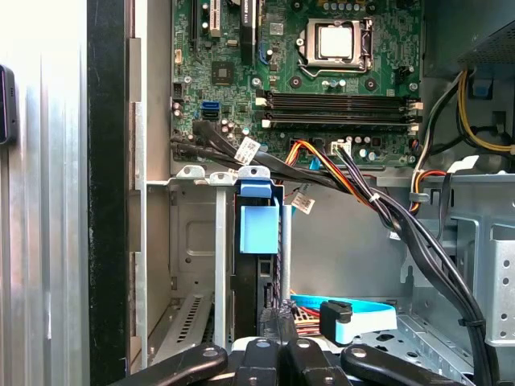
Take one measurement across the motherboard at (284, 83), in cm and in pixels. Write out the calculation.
Physical size ≈ 23.9 cm
Opposite edges: (173, 83), (418, 83)
Apparent size = 418 - 173 = 245 px
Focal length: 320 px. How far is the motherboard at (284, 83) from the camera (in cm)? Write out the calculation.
Depth = focal length × physical size / apparent size = 320 × 23.9 / 245 = 31.2 cm
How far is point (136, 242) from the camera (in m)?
0.160
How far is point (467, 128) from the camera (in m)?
0.286
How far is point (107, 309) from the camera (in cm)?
15.5
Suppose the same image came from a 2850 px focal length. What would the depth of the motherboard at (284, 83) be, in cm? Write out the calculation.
Depth = focal length × physical size / apparent size = 2850 × 23.9 / 245 = 278.0 cm
